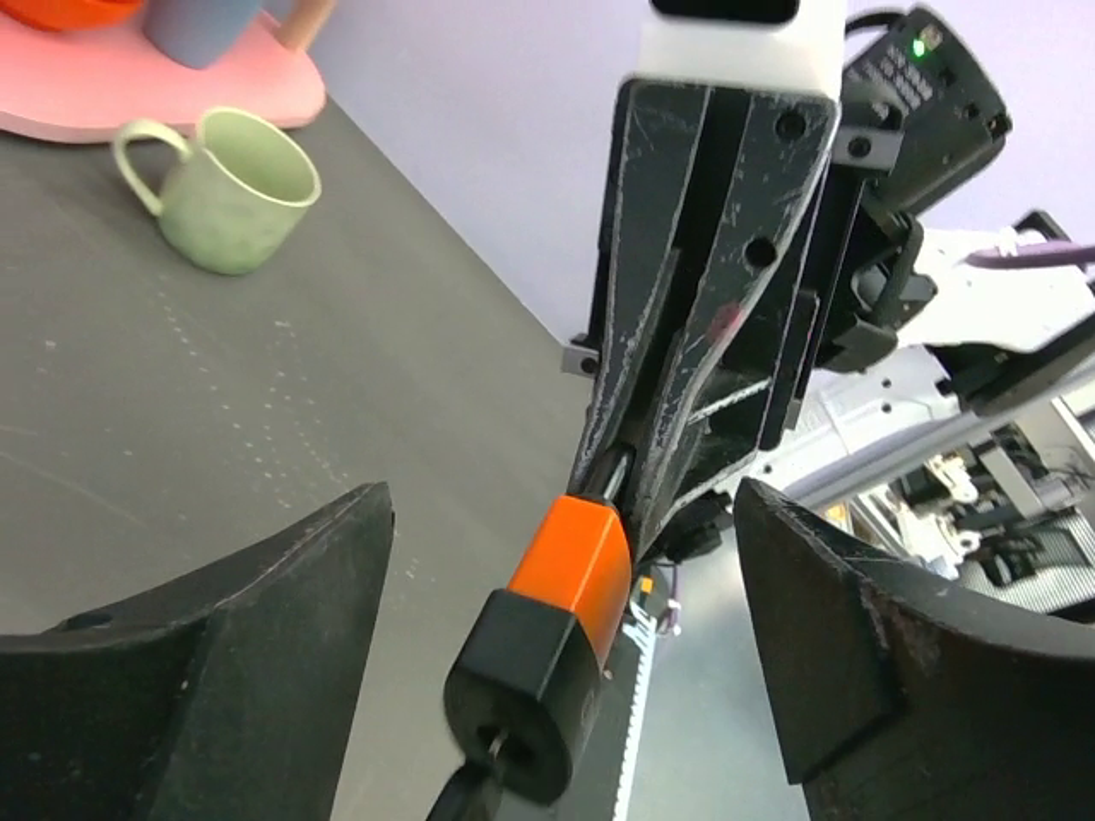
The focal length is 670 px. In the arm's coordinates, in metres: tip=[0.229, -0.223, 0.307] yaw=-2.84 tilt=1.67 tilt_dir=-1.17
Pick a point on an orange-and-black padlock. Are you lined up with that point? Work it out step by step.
Orange-and-black padlock: at (551, 621)
Where the gripper would land if it went straight down: (560, 497)
Error right in the picture: about -0.013 m
Error up in the picture: about -0.042 m
Picture right, in the arm's axes = (cos(yaw), sin(yaw)) = (cos(-2.84), sin(-2.84)) = (-0.955, -0.297)
Picture up, in the arm's axes = (-sin(yaw), cos(yaw)) = (0.297, -0.955)
Move = error right * picture right + error up * picture up = -0.013 * (-0.955, -0.297) + (-0.042) * (0.297, -0.955) = (0.000, 0.044) m
New position = tip + move = (0.229, -0.223) + (0.000, 0.044) = (0.229, -0.179) m
Distance to move = sqrt(0.000^2 + 0.044^2) = 0.044 m
Lined up (within 0.02 m)? 0.044 >= 0.02, so no
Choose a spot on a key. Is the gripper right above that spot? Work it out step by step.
Key: at (495, 750)
Where the gripper would land if it went straight down: (560, 497)
Error right in the picture: about -0.009 m
Error up in the picture: about -0.056 m
Picture right, in the arm's axes = (cos(yaw), sin(yaw)) = (cos(-2.84), sin(-2.84)) = (-0.955, -0.297)
Picture up, in the arm's axes = (-sin(yaw), cos(yaw)) = (0.297, -0.955)
Move = error right * picture right + error up * picture up = -0.009 * (-0.955, -0.297) + (-0.056) * (0.297, -0.955) = (-0.008, 0.056) m
New position = tip + move = (0.229, -0.223) + (-0.008, 0.056) = (0.221, -0.167) m
Distance to move = sqrt((-0.008)^2 + 0.056^2) = 0.057 m
Lined up (within 0.02 m)? 0.057 >= 0.02, so no
